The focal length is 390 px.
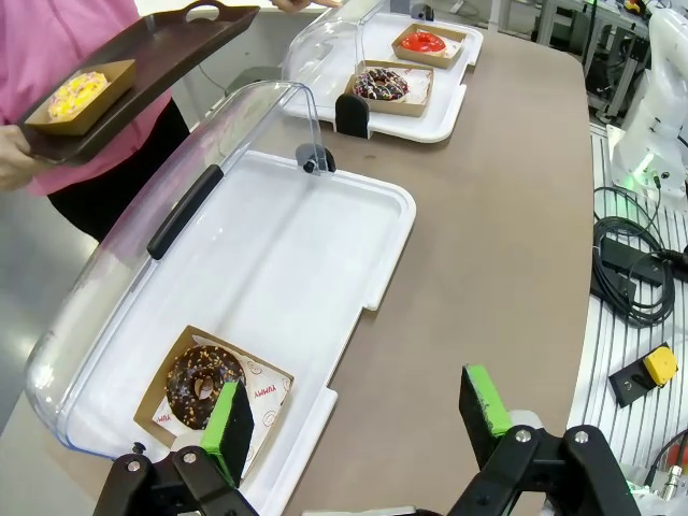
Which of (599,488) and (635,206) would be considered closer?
(599,488)

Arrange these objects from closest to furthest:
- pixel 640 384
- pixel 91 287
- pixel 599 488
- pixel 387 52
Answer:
pixel 599 488
pixel 91 287
pixel 640 384
pixel 387 52

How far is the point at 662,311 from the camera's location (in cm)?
53.7

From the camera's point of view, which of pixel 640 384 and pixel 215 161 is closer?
pixel 215 161

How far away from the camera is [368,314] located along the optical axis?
1.460 ft

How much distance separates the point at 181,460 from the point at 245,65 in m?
2.50

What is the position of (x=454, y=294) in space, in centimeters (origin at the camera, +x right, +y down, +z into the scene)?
(13.2, 3.7, 45.1)

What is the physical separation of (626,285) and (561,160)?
0.26 meters

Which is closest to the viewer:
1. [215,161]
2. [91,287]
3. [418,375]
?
[91,287]

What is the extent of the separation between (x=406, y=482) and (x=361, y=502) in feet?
0.16

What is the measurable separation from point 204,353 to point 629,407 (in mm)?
628

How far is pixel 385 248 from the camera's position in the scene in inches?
18.04

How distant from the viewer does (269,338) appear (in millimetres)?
431

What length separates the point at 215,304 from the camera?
45.9 centimetres

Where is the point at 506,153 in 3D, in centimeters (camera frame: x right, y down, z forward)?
(26.2, -17.7, 57.1)

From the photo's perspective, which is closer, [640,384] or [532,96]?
[640,384]

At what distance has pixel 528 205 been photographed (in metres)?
0.51

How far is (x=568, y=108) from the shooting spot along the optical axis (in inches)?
25.12

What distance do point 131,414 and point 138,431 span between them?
0.090 ft

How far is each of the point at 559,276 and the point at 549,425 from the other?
0.631 feet

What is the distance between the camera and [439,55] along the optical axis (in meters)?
0.69

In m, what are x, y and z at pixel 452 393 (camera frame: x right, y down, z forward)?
(0.116, 0.140, 0.390)

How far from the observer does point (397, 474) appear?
35.1 cm
